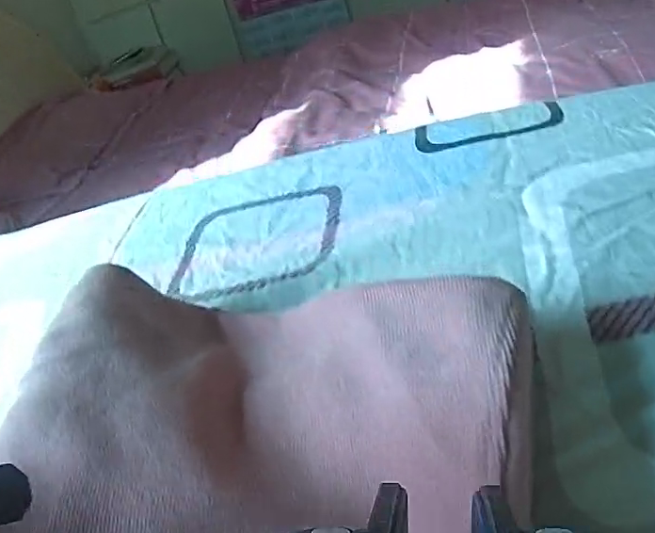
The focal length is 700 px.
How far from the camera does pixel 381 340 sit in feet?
0.905

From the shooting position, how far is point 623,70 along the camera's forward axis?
1056 millimetres

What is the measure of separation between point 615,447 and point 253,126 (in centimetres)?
132.4

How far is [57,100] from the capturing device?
215.2 cm

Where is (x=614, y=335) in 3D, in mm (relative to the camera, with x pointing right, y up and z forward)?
(123, -29, 284)

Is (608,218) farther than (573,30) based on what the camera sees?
No

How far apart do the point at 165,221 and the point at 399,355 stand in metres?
0.305

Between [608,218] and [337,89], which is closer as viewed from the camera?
[608,218]

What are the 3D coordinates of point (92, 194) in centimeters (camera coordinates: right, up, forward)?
(-52.8, 16.6, 151.2)

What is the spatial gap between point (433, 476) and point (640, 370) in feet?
0.393

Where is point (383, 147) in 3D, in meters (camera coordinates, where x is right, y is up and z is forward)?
(0.040, 0.088, 0.515)

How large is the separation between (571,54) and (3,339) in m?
1.083

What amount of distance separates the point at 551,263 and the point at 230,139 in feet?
4.027

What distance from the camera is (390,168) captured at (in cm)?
48.4

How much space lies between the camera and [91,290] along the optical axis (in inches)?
11.88

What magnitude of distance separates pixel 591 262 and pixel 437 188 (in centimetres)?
13.4

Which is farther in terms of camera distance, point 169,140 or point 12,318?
point 169,140

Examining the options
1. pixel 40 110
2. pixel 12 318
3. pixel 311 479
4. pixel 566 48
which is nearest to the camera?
pixel 311 479

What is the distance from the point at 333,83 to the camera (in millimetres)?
1425

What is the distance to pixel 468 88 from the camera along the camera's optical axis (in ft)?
3.882

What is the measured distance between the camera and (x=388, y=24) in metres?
1.771

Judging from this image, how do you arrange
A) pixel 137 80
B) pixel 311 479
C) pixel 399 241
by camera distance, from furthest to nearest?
pixel 137 80, pixel 399 241, pixel 311 479

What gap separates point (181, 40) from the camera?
2540 mm
